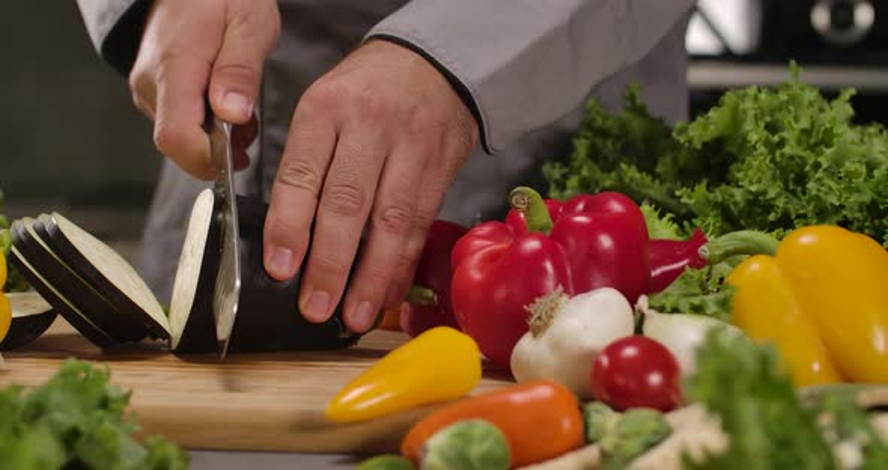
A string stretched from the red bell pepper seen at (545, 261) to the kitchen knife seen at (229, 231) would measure 18.5cm.
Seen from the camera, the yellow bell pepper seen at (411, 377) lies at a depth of 100.4cm.
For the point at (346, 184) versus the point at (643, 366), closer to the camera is the point at (643, 366).
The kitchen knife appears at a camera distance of 111.0cm.
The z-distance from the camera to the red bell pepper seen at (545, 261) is 110.9cm.
